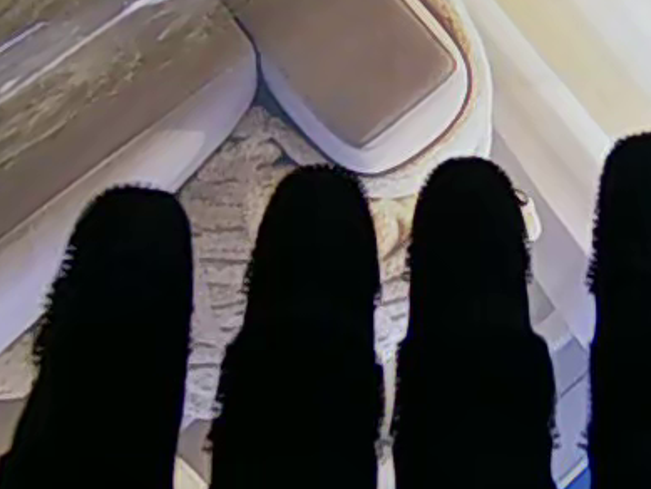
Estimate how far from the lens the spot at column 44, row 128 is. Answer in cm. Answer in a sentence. The range from the camera to the spot at column 44, row 128 is 45.8 centimeters.
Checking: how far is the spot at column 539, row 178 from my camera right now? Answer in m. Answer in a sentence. Seen from the camera, the spot at column 539, row 178 lies at a depth of 0.512 meters.
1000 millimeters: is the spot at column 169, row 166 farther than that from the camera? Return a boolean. False
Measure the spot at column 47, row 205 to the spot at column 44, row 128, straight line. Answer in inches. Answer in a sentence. The direct distance between the spot at column 47, row 205 and the spot at column 44, row 128 works out to 3.1 inches.
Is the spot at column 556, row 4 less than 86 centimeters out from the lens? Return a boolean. True
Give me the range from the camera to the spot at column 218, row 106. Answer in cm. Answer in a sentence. In this image, the depth of the spot at column 218, row 106 is roughly 51.9 centimeters.
